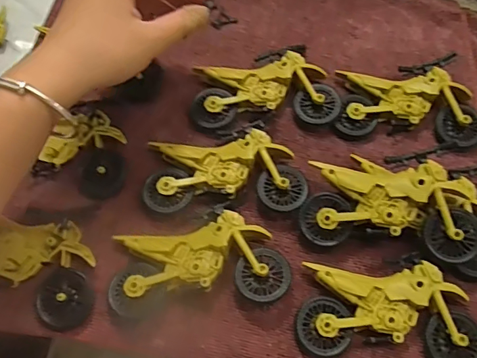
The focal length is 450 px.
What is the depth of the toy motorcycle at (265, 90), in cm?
35.8
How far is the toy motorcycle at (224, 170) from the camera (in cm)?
32.8
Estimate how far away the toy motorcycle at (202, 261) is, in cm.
30.0
